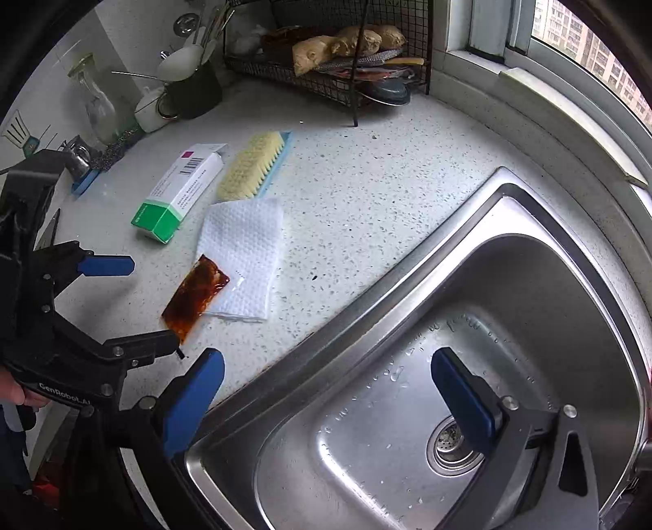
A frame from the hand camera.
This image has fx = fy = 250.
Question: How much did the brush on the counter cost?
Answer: The photo doesn't show what the brush cost, so I can't tell.

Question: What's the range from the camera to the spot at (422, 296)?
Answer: 172 mm

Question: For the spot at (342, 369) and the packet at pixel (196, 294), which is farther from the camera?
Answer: the packet at pixel (196, 294)

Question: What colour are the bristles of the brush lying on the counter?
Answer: The bristles are pale yellow.

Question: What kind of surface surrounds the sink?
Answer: The sink is set in a pale, speckled countertop.

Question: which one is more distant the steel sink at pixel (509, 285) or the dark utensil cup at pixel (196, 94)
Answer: the dark utensil cup

